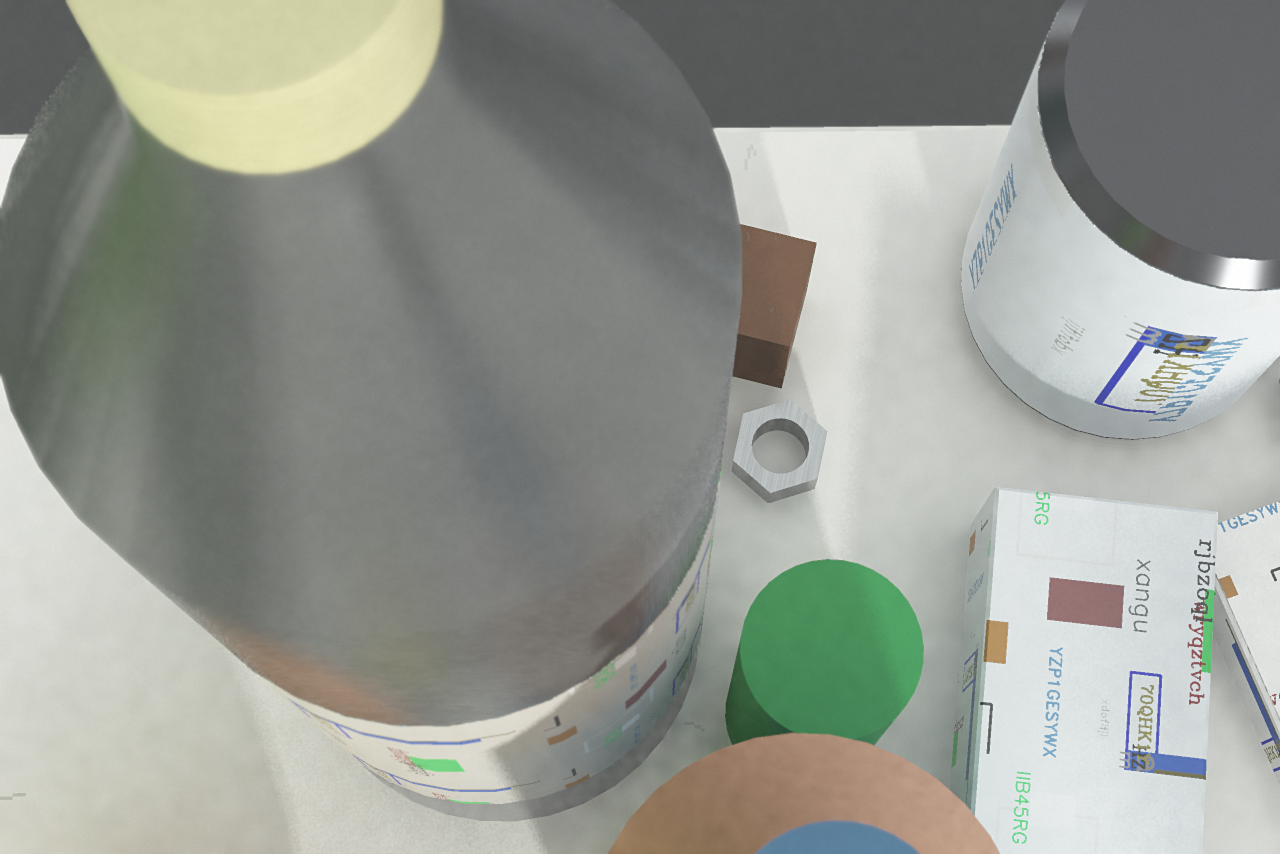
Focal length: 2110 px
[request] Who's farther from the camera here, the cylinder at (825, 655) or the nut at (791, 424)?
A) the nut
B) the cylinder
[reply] A
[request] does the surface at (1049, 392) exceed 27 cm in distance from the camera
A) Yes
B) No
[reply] A
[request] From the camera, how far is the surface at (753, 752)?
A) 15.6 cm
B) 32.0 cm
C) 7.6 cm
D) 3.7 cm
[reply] B
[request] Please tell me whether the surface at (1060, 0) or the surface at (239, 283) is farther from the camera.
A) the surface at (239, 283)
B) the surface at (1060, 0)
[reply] B
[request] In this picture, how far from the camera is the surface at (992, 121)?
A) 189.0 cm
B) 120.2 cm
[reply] B
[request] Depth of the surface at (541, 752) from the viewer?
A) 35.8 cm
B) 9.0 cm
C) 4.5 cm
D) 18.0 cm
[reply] A
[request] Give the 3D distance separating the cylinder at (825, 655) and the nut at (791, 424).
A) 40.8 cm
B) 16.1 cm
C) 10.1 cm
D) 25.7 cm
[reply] C
